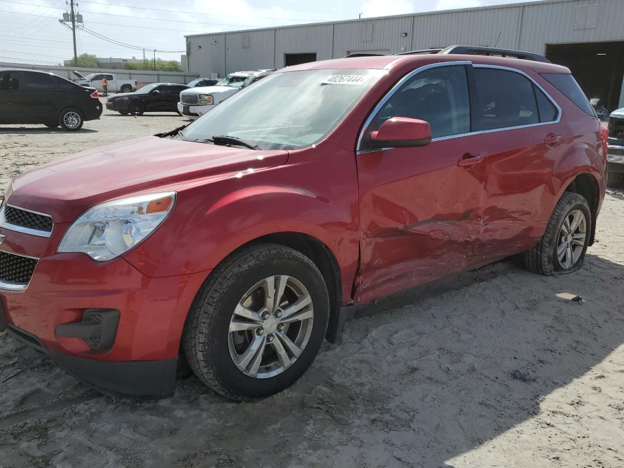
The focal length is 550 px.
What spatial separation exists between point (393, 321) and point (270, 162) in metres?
1.67

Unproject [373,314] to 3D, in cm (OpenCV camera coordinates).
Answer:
(45, 59, 402)

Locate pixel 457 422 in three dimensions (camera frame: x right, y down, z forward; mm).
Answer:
(732, 946, 2732)

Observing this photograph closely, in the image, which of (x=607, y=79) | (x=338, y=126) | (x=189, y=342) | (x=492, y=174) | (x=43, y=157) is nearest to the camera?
(x=189, y=342)

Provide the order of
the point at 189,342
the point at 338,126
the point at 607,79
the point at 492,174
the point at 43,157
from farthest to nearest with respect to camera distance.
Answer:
the point at 607,79, the point at 43,157, the point at 492,174, the point at 338,126, the point at 189,342

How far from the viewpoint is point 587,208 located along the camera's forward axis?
16.3 feet

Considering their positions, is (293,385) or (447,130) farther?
(447,130)

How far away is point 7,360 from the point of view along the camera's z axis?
313 centimetres

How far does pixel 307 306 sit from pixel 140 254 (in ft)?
3.17

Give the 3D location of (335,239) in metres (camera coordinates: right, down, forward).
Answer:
(0.13, 0.03, 2.99)

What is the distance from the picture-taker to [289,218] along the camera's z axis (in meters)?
2.74

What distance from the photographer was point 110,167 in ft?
9.61

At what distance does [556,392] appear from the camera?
305cm

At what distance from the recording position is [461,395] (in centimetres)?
299

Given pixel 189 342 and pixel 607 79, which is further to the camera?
pixel 607 79

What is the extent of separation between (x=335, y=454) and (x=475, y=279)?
9.16 ft

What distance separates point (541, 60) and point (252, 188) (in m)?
3.40

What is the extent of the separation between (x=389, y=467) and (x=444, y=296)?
2.25 metres

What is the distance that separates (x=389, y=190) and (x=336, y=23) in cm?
3350

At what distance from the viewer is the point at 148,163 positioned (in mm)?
2913

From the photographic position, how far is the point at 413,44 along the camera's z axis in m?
30.3

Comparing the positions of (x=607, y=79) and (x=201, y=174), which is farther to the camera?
(x=607, y=79)

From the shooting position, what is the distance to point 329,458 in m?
2.43
